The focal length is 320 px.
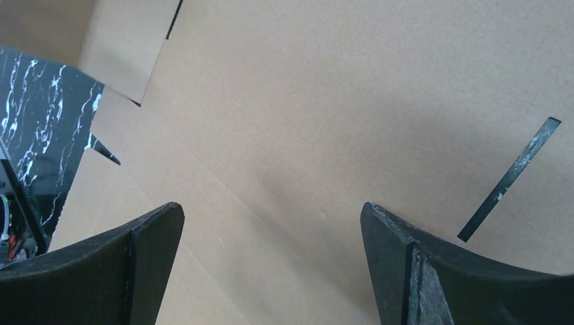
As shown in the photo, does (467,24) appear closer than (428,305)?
No

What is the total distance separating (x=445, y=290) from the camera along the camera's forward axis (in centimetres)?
7.3

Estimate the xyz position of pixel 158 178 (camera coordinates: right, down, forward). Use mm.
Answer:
(-105, 13, 261)

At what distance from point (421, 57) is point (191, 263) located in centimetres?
19.9

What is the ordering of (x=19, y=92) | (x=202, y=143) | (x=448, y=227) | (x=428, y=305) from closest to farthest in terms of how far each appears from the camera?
(x=428, y=305), (x=448, y=227), (x=202, y=143), (x=19, y=92)

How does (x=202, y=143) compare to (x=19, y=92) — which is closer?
(x=202, y=143)

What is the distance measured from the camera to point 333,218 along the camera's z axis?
0.17 metres

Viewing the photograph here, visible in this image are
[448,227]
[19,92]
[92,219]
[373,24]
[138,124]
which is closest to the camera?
[448,227]

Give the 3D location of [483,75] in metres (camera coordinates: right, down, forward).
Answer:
(0.085, -0.038, 0.139)

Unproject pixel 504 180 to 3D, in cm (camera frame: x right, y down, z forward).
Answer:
(9.0, 0.7, 13.2)

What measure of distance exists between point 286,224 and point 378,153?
0.223ft

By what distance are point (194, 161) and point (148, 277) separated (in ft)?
0.45

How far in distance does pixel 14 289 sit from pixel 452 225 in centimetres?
14.9

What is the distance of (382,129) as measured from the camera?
0.16 meters

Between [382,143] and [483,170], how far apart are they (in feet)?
0.15

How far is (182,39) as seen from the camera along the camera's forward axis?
25.6cm

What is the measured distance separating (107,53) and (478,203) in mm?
317

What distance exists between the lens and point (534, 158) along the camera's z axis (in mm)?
127

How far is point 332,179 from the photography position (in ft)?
0.58

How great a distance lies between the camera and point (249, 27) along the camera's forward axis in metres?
0.22

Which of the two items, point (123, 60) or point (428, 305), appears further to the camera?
point (123, 60)

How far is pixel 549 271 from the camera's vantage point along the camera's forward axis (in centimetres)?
12.2

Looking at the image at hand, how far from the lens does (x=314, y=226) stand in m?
0.18
